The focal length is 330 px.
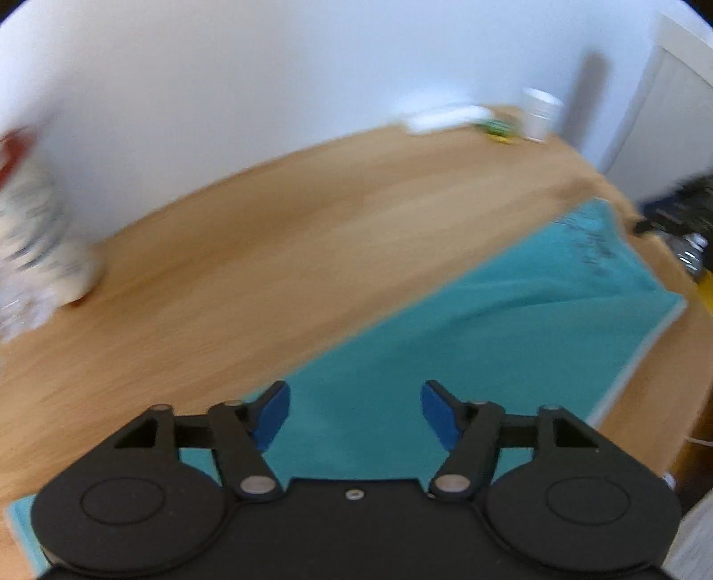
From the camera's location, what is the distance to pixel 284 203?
35.3 centimetres

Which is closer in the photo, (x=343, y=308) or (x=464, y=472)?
(x=464, y=472)

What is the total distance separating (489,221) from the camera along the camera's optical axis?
345mm

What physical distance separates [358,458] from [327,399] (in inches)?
2.00

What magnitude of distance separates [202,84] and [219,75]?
1.8 cm

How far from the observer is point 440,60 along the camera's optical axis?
1.047 ft

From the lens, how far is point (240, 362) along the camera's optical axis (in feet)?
0.865

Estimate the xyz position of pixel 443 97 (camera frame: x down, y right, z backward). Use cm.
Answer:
(-26.4, 11.0, -37.2)

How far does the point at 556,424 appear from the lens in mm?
81

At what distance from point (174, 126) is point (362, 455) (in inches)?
13.27

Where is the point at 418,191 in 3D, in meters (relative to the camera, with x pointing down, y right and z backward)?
(-0.122, 0.067, -0.364)

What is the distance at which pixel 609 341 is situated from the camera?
26.7 centimetres

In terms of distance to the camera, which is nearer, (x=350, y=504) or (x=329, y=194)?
(x=350, y=504)

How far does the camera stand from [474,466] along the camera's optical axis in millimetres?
64

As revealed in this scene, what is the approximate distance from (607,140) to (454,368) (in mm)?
784

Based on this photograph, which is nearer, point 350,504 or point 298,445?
point 350,504

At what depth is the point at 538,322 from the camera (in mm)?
280

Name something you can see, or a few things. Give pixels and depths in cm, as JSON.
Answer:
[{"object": "wooden table", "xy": [276, 250], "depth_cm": 32.1}, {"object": "teal towel", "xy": [468, 339], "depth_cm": 27.2}]
